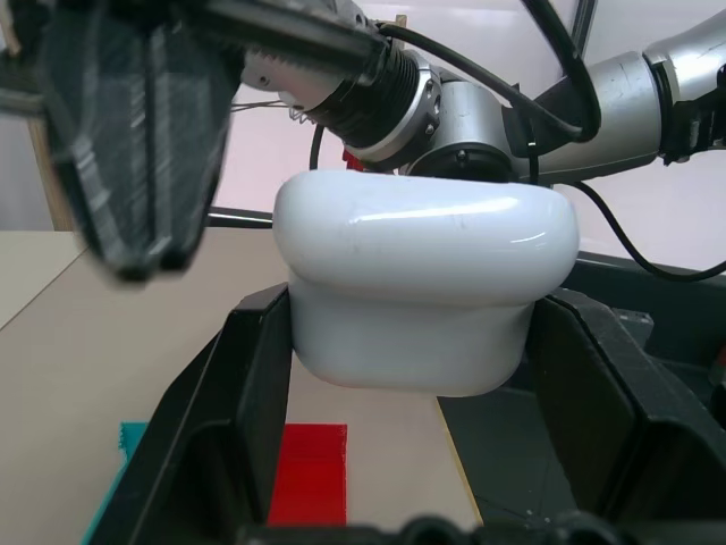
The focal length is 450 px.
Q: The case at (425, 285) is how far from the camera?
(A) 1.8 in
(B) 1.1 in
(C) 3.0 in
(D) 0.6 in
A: (C) 3.0 in
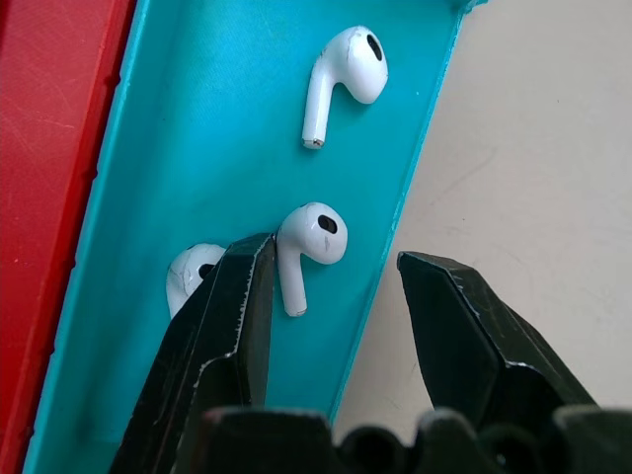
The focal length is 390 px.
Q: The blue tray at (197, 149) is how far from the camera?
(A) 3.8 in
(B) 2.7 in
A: (A) 3.8 in
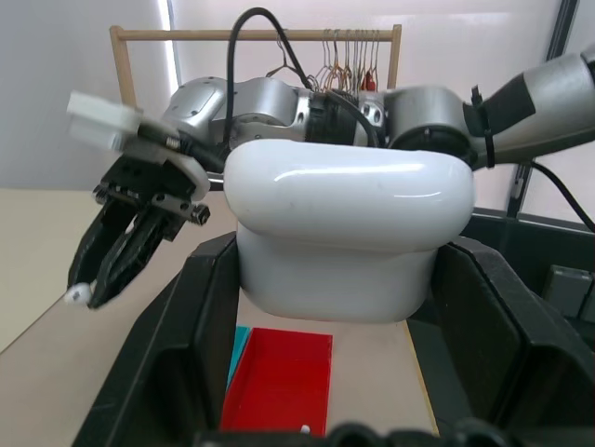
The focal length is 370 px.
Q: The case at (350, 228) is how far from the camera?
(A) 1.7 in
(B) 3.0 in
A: (B) 3.0 in
